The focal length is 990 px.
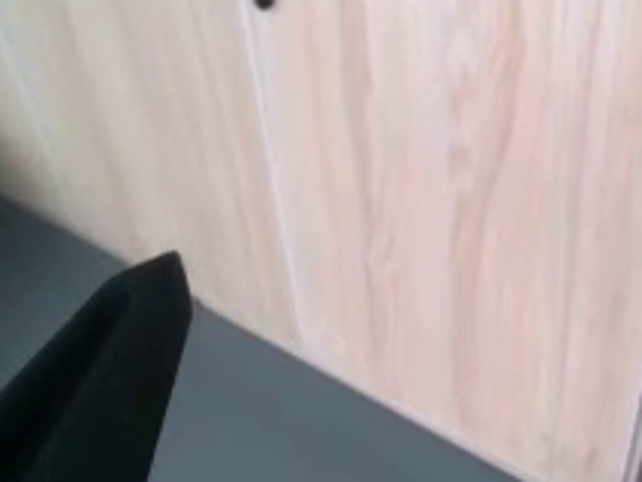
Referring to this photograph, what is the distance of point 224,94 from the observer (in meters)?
0.91

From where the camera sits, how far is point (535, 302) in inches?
32.17

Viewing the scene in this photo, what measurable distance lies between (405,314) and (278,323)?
0.20 m

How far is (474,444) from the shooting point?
1001mm

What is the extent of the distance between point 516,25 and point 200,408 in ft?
2.06

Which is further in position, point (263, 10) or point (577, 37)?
point (263, 10)

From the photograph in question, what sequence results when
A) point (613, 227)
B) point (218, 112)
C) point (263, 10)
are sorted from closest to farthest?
point (613, 227) → point (263, 10) → point (218, 112)

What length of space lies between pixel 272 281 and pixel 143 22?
0.940 ft

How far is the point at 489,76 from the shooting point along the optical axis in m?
0.71

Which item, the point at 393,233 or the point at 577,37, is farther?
the point at 393,233

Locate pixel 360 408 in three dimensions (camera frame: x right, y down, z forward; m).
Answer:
(0.045, 0.189, 1.107)

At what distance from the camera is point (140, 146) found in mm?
1056

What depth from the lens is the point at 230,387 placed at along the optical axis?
1145 mm

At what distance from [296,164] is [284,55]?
111mm

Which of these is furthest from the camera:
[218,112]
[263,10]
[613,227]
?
[218,112]

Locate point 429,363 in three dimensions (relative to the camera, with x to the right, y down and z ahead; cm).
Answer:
(10.7, 12.1, 96.5)

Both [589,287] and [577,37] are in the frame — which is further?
[589,287]

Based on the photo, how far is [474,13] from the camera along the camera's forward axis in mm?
686

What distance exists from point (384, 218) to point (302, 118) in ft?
0.36

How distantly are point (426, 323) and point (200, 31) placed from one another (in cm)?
32.6

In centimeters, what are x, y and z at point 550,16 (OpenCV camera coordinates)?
(15.1, -14.7, 64.8)

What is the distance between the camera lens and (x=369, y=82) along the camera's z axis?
78.5cm

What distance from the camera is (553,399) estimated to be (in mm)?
881
